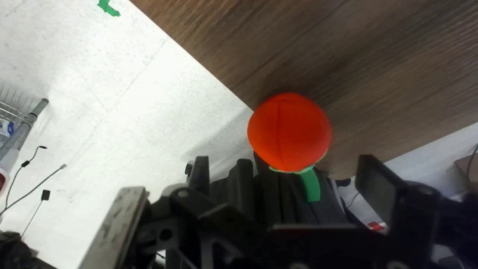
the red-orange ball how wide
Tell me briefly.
Around 0.051 m across.

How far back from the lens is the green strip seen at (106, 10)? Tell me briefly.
Roughly 0.839 m from the viewpoint.

